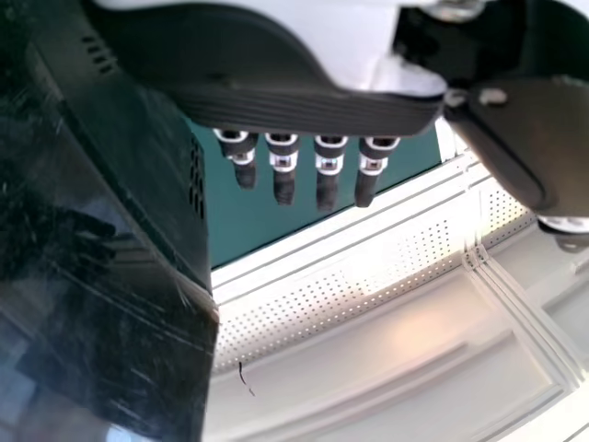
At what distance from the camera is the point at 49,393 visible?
0.296ft

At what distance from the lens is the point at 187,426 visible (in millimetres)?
143

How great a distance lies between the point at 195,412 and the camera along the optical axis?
0.15 metres

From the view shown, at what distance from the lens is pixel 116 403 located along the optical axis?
113 millimetres

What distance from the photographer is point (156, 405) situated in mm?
132

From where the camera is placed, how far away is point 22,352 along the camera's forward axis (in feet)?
0.29

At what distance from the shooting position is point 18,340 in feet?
0.29

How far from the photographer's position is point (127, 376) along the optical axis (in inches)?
4.85
